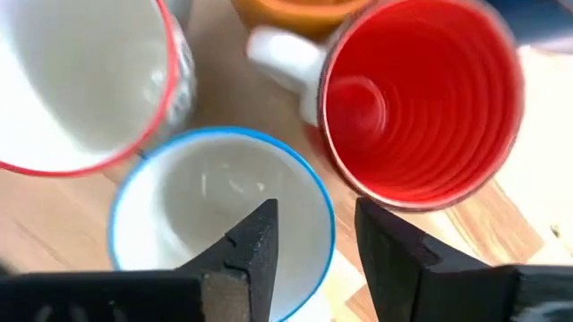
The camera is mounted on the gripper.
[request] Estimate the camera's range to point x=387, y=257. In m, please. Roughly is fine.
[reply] 0.08 meters
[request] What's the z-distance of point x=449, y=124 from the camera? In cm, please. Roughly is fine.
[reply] 15 centimeters
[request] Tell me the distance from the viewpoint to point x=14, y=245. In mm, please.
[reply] 241 millimeters
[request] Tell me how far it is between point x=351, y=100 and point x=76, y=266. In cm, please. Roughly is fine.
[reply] 27 centimeters
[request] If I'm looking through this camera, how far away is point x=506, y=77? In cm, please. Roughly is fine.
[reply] 12 centimeters
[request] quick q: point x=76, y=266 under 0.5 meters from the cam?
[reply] yes
